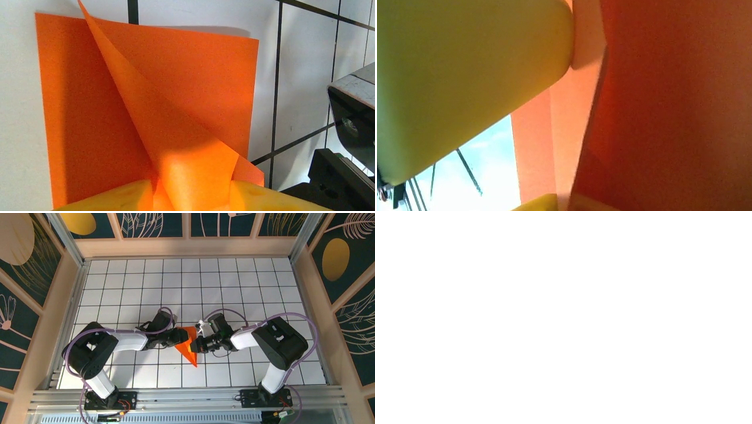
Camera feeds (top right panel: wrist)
How far must the fingertips go to be at the raised paper near (697, 58)? Tell me briefly. About 5.7 centimetres.
